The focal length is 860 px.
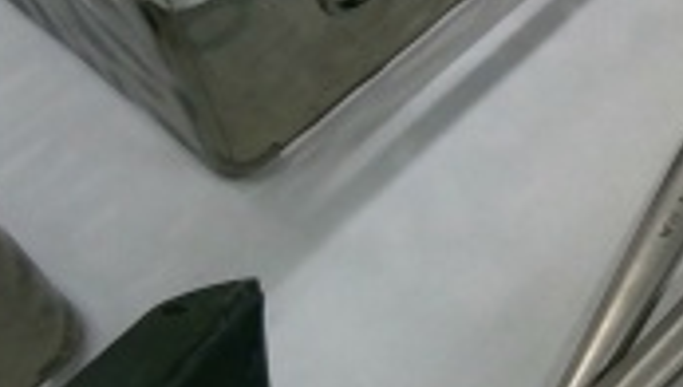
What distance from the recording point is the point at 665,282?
0.621 feet

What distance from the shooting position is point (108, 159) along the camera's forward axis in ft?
0.73

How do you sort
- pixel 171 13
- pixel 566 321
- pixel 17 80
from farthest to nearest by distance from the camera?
pixel 17 80 > pixel 566 321 > pixel 171 13

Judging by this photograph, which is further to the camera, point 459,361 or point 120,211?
point 120,211

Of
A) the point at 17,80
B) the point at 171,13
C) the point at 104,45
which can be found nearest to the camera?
the point at 171,13

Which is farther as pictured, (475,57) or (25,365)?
(475,57)

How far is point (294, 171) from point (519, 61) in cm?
6.6

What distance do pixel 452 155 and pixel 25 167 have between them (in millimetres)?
101

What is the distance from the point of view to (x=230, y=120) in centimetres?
19.8

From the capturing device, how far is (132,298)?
204mm

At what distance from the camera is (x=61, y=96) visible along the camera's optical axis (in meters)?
0.23

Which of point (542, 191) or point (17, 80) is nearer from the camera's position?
point (542, 191)

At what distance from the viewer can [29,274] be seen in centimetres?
17.8

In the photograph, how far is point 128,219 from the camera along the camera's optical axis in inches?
8.44

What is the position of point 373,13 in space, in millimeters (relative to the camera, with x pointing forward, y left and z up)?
(208, -8, 42)

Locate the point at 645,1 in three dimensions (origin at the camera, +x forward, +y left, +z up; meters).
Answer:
(0.234, -0.085, 0.054)

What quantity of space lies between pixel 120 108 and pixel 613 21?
131 mm

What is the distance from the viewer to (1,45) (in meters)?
0.24

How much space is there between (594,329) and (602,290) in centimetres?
1.1

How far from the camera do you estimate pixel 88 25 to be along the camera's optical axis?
20.7 centimetres

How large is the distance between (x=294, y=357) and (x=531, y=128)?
3.23 inches

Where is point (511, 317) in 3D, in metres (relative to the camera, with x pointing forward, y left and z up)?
(0.191, -0.038, -0.028)

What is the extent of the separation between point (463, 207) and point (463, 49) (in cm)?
4.8
